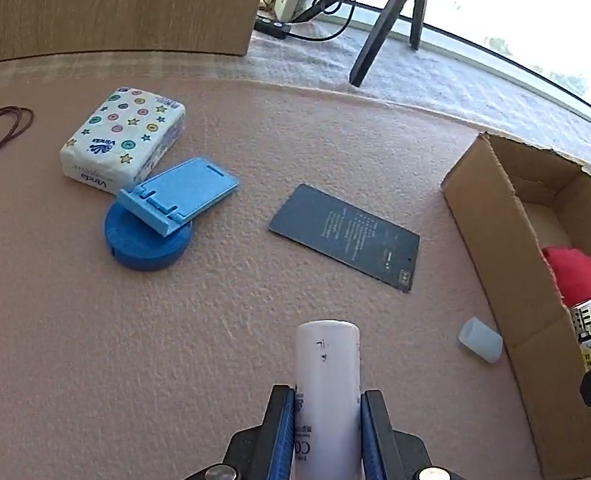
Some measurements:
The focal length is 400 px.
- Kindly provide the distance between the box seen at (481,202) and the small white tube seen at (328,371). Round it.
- About 9 in, straight-line.
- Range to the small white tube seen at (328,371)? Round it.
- Approximately 4 in.
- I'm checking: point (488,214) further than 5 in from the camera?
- Yes.
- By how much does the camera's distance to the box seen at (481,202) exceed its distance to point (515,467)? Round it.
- Roughly 3 in.
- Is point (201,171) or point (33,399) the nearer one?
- Point (33,399), by the look of it.
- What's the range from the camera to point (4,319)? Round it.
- I'd estimate 7 in.
